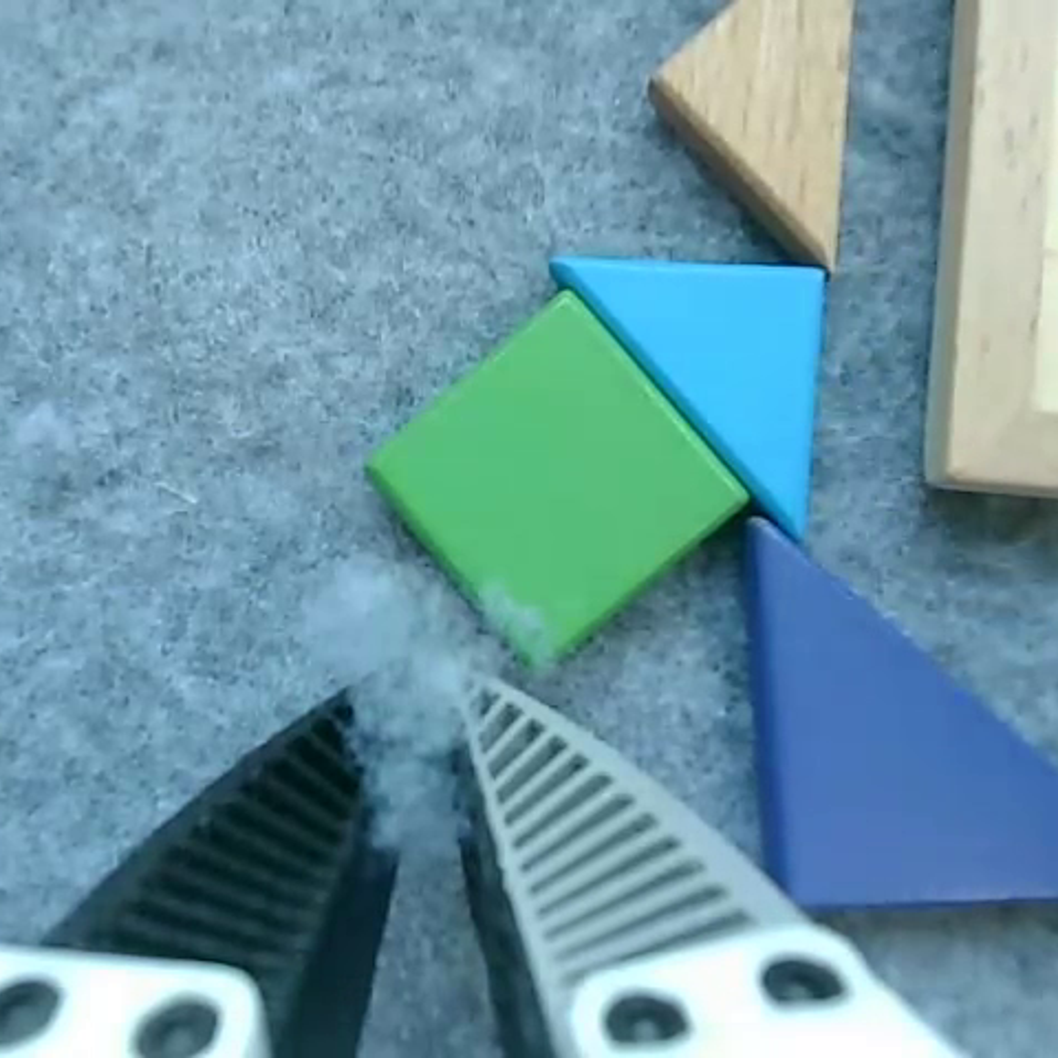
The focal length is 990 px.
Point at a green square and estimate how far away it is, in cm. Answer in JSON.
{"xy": [549, 479], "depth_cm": 12.1}
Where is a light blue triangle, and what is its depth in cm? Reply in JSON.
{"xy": [726, 336], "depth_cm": 12.1}
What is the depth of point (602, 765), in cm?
10.3
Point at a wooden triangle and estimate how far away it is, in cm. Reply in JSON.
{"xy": [750, 93], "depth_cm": 12.2}
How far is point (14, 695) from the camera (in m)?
0.134
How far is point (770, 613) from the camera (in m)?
0.119
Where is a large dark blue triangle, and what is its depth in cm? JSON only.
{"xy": [907, 799], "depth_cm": 11.4}
